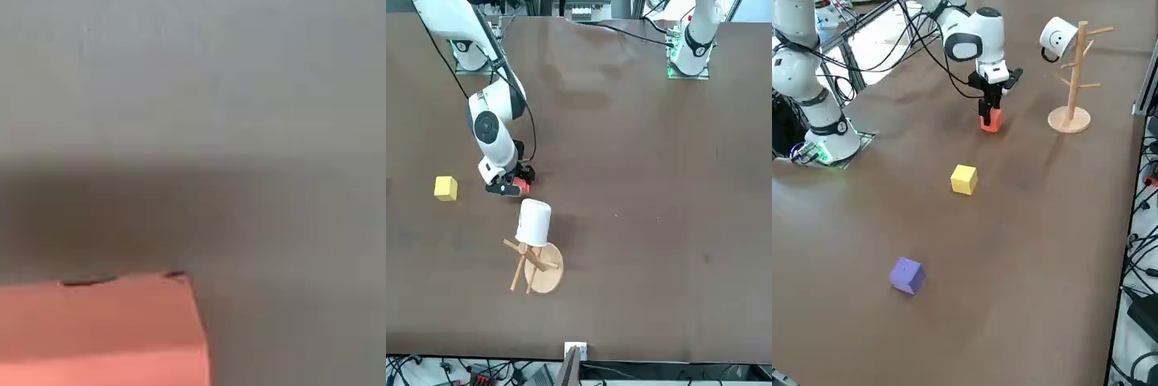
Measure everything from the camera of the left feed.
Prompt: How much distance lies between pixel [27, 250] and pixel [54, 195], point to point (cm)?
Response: Around 1.8 centimeters.

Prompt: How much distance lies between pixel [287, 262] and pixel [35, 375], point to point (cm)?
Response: Around 9.3 centimeters.

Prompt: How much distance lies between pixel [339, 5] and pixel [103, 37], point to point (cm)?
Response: Around 6.6 centimeters.

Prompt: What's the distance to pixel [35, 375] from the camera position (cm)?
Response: It's 12.2 centimeters away.

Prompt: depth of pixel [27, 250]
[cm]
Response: The camera is 18.6 centimeters from pixel [27, 250].

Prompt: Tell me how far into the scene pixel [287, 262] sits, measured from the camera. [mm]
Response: Maybe 194 millimeters.

